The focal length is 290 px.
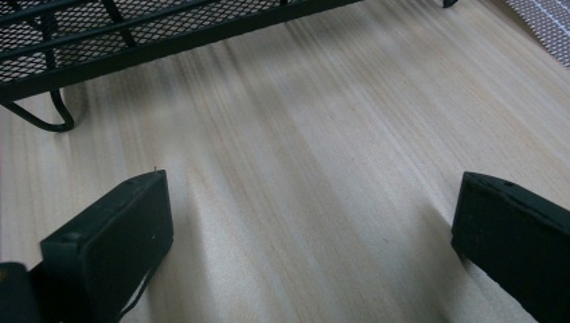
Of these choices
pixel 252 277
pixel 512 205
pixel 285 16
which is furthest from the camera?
pixel 285 16

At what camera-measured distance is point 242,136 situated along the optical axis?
0.124 m

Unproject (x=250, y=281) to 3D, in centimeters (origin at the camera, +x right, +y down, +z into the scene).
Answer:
(-1.2, 4.1, 9.9)

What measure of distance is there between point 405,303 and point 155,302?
79 mm

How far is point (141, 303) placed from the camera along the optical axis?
3.39 inches

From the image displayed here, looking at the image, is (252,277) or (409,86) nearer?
(252,277)

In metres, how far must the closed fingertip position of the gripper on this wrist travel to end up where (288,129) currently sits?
0.025

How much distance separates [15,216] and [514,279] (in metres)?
0.153

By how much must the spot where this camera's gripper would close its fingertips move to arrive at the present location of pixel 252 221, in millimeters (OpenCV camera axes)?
(-21, 16, -4)

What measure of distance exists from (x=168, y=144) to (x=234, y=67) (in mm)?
49

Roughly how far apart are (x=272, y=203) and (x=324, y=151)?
30 millimetres

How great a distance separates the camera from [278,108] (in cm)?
13.0

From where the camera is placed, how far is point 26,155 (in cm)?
12.5

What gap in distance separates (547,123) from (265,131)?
11.9cm

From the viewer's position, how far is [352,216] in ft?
0.355

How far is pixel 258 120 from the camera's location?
0.128 metres

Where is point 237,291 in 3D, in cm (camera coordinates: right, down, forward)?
(-1.6, 4.4, 9.8)

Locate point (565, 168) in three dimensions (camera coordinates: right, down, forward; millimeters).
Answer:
(109, 3, 113)

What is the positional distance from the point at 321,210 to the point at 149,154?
0.075m

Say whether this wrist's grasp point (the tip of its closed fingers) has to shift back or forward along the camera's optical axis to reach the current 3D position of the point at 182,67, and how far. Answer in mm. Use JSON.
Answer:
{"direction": "forward", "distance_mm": 30}

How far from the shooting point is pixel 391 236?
104mm

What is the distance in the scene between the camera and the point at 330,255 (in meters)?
0.102

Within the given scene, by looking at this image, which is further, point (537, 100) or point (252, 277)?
point (537, 100)

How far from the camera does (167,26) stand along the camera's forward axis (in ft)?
0.434

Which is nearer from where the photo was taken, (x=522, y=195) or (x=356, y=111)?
(x=522, y=195)

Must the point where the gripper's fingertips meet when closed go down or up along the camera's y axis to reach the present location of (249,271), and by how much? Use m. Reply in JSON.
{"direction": "down", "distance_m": 0.032}

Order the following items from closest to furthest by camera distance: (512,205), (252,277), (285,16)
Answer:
(512,205)
(252,277)
(285,16)
